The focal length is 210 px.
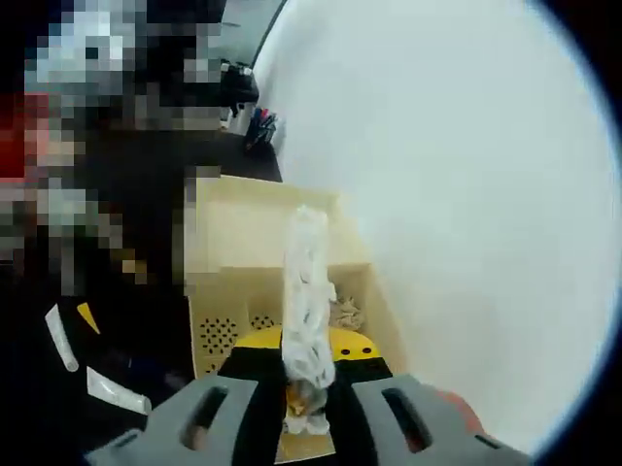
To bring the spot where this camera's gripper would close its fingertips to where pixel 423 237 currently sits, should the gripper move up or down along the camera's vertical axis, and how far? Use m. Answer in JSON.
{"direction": "up", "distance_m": 0.051}

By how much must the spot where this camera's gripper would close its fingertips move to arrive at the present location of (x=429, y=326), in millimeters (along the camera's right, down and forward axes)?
(106, 37, 34)

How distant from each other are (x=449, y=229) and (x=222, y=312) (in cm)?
28.7

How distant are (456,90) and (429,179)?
0.345ft

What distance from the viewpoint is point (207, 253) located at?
0.171m

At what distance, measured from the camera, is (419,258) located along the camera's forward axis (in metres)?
0.183

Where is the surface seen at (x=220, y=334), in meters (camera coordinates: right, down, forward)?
(-0.128, 0.146, 0.248)

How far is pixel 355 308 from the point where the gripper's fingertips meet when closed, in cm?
13.4

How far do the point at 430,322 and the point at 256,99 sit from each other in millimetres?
1391

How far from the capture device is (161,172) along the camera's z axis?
38.3cm

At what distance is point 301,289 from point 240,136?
68.2 cm

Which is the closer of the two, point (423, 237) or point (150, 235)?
point (423, 237)

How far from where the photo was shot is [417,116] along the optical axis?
0.179 metres

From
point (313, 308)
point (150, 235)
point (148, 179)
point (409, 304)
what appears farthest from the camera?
point (148, 179)

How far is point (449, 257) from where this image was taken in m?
0.153

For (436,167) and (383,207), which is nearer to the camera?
(436,167)

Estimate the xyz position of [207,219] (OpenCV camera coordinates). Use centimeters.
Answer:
(-10.8, -1.3, 19.9)

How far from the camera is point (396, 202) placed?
8.39 inches

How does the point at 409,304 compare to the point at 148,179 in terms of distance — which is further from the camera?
the point at 148,179

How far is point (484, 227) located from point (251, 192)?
0.262m

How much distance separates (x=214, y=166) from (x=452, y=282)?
0.537 m

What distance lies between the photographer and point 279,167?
579 mm

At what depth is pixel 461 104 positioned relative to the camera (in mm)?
128

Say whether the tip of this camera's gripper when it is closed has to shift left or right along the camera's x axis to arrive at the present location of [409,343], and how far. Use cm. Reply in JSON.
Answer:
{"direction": "right", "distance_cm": 9.6}

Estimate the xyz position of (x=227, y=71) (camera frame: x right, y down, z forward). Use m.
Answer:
(-0.525, -1.040, 0.942)

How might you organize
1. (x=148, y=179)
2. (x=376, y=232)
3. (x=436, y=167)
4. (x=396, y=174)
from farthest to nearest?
(x=148, y=179) → (x=376, y=232) → (x=396, y=174) → (x=436, y=167)

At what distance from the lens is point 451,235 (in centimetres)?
15.2
